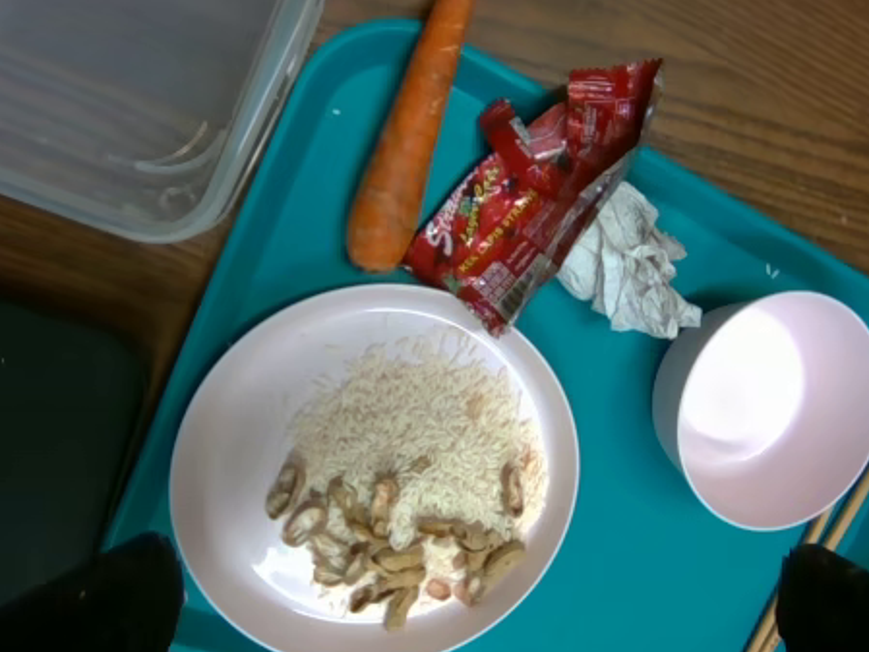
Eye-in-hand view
Prompt: Please say distance from gripper finger tip until the carrot seen at [384, 209]. Report lengths in meters.
Response: 0.192

Prompt: Please say distance from gripper finger tip until the red snack wrapper seen at [490, 248]. Report lengths in meters.
Response: 0.205

Prompt: Please say distance from gripper finger tip until the teal tray seen at [610, 631]. Report lengths in meters.
Response: 0.300

Prompt: Please say distance from gripper finger tip until the white plate seen at [233, 444]. Report lengths in meters.
Response: 0.215

